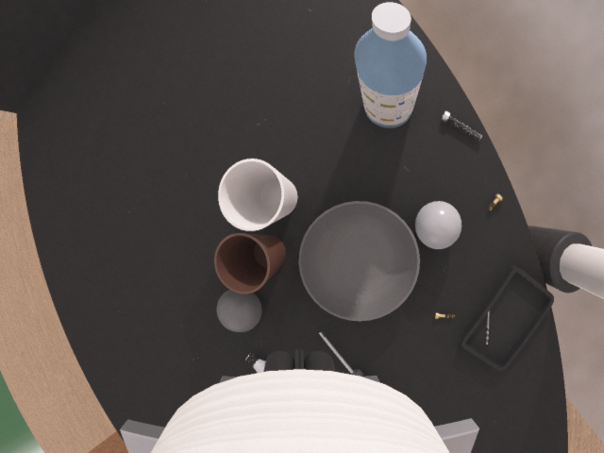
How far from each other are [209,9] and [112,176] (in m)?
0.374

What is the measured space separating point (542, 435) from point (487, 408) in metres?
0.165

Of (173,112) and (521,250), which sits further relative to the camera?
(173,112)

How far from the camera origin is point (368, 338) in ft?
1.387

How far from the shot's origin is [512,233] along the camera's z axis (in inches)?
14.26

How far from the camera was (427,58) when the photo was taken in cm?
37.6

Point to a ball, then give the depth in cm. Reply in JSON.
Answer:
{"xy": [438, 225], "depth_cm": 33.5}

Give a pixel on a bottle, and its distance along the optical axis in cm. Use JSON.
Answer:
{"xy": [390, 66], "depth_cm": 23.2}

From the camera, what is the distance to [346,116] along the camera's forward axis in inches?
16.22

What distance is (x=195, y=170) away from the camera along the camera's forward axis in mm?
477

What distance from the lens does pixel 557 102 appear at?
446 mm

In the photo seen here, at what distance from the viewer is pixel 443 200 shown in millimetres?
386

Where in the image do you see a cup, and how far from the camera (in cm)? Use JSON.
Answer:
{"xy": [248, 260], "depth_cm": 43.6}

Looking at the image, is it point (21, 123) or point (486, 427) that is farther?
point (21, 123)

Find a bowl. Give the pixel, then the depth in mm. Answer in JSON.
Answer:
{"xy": [359, 260], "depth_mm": 416}

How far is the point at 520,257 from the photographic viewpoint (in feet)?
1.182

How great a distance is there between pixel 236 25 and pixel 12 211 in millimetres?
2568

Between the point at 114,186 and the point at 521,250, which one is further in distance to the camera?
the point at 114,186

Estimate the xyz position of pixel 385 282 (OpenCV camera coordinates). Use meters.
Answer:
(0.114, 0.076, 0.404)

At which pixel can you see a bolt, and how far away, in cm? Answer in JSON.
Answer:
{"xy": [443, 315], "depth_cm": 38.7}

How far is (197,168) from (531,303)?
0.561m

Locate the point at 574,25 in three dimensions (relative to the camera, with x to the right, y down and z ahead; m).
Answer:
(0.446, -0.329, 0.284)
